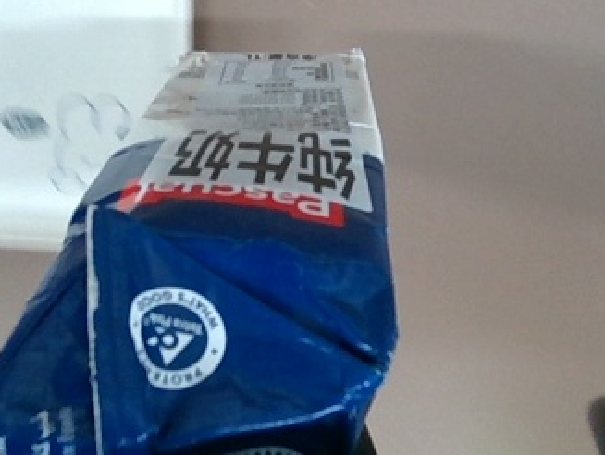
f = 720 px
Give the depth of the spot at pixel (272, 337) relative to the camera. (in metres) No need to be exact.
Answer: ~0.11 m
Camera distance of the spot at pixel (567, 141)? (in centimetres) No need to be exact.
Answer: ~43 cm
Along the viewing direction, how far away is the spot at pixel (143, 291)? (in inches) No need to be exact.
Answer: ~4 in
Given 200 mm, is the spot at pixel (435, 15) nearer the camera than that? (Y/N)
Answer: N
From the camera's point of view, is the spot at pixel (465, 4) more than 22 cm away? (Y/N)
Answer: Y
